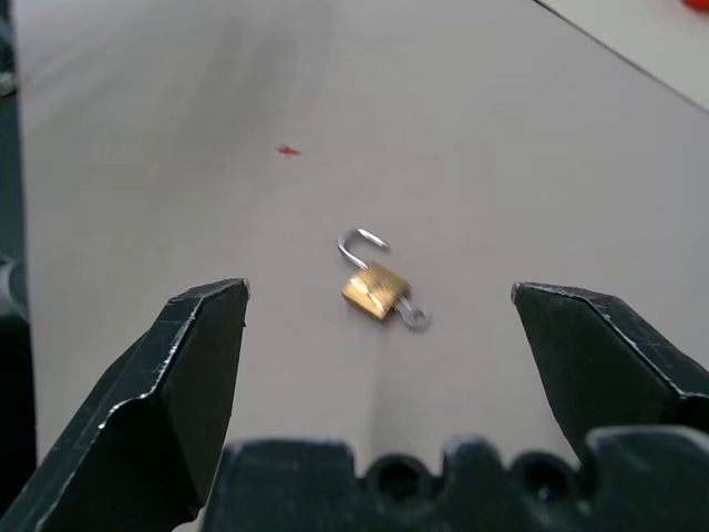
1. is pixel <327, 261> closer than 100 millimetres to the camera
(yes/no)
no
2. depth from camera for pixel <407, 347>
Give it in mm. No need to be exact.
approximately 195 millimetres
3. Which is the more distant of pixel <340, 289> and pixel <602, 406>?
pixel <340, 289>
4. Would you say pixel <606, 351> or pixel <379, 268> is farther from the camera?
pixel <379, 268>
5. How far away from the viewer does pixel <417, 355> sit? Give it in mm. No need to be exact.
approximately 192 millimetres
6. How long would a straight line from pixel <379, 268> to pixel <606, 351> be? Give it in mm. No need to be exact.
approximately 141 millimetres
